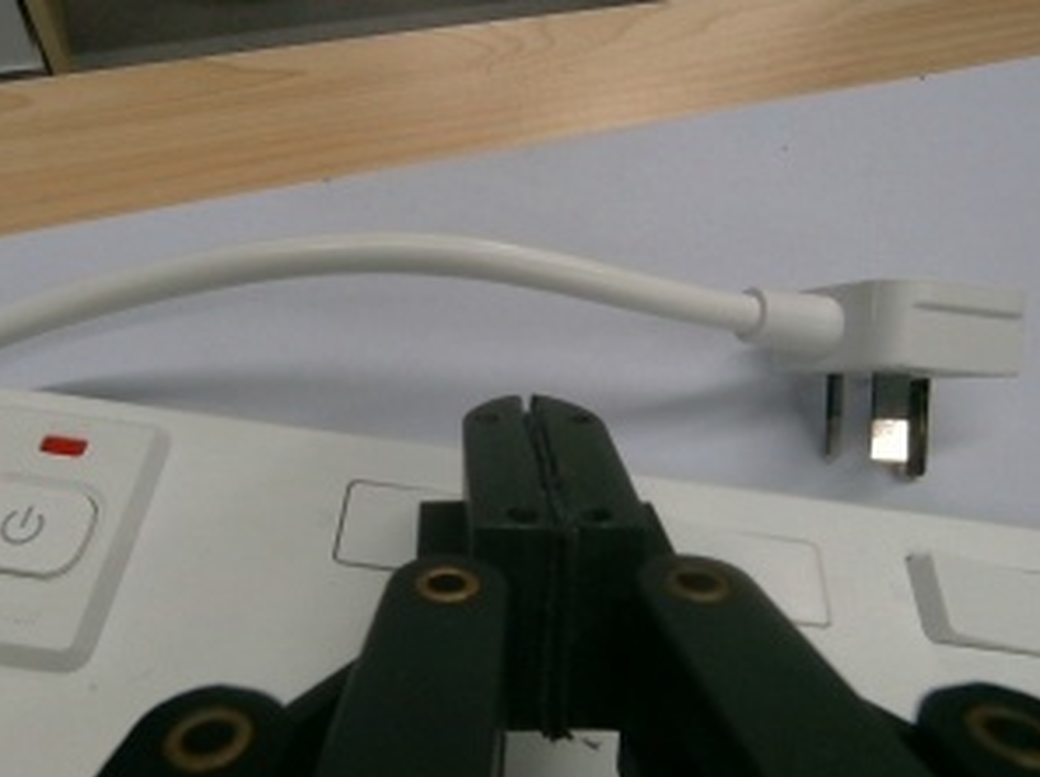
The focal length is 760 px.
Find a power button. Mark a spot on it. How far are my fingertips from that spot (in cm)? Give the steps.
Where the fingertips would meet: at (513, 470), depth ≈ 11.4 cm
Power button: at (22, 533), depth ≈ 10.7 cm
Forward = object depth - fingertip depth = 10.7 - 11.4 = -0.7 cm
Right of the fingertips ≈ -7.0 cm
Down from the fingertips ≈ 0.9 cm
Total distance = sqrt(forward^2 + right^2 + down^2) = sqrt((-0.7)^2 + (-7.0)^2 + 0.9^2) = 7.1 cm
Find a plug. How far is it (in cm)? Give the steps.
Pixel: (926, 330)
Edges: (889, 461), (907, 280)
Apparent size = sqrt((907 - 889)^2 + (461 - 280)^2) = 182 px
Actual size ≈ 3.4 cm
Distance from the camera = focal length * actual size / apparent size = 760 * 3.4 / 182 = 14.2 cm
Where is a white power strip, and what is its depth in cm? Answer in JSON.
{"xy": [141, 554], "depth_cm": 10.9}
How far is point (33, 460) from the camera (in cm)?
11.4
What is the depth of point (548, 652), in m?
0.077
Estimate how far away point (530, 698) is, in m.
0.077
